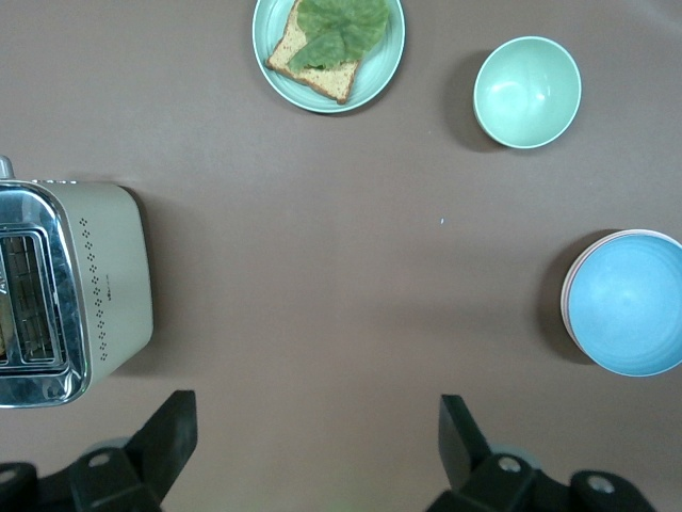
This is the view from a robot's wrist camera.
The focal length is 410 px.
**To pick up the green bowl near [526, 91], how wide is it across?**
About 13.7cm.

**Which is further into the scene, the toaster near [75, 288] or the leaf near [328, 51]?**
The leaf.

